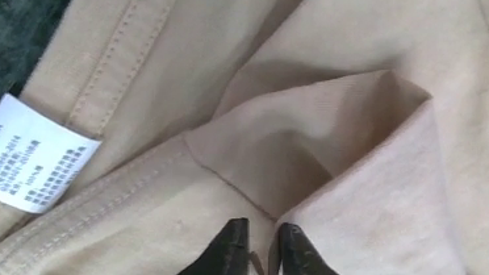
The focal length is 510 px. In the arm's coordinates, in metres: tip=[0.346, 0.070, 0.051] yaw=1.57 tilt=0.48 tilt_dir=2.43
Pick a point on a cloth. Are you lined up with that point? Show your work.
Cloth: pixel (309, 38)
Spot straight below the gripper: (240, 190)
Offset right in the picture ≈ 0.022 m
Offset up in the picture ≈ 0.049 m
Picture right, in the arm's axes = (cos(yaw), sin(yaw)) = (cos(1.57), sin(1.57)) = (0.001, 1.000)
Picture up, in the arm's axes = (-sin(yaw), cos(yaw)) = (-1.000, 0.001)
Move = offset right × picture right + offset up × picture up = 0.022 × (0.001, 1.000) + 0.049 × (-1.000, 0.001) = (-0.049, 0.022) m
Goal = tip + move = (0.346, 0.070) + (-0.049, 0.022) = (0.297, 0.092) m
Length of the move = √((-0.049)² + 0.022²) = 0.054 m
Lined up (within 0.02 m)? 0.054 ≥ 0.02, so no
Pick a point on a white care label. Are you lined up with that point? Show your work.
White care label: pixel (23, 161)
Spot straight below the gripper: (240, 190)
Offset right in the picture ≈ -0.064 m
Offset up in the picture ≈ 0.019 m
Picture right, in the arm's axes = (cos(yaw), sin(yaw)) = (cos(1.57), sin(1.57)) = (0.001, 1.000)
Picture up, in the arm's axes = (-sin(yaw), cos(yaw)) = (-1.000, 0.001)
Move = offset right × picture right + offset up × picture up = -0.064 × (0.001, 1.000) + 0.019 × (-1.000, 0.001) = (-0.019, -0.064) m
Goal = tip + move = (0.346, 0.070) + (-0.019, -0.064) = (0.327, 0.006) m
Length of the move = √((-0.019)² + (-0.064)²) = 0.067 m
Lined up (within 0.02 m)? 0.067 ≥ 0.02, so no
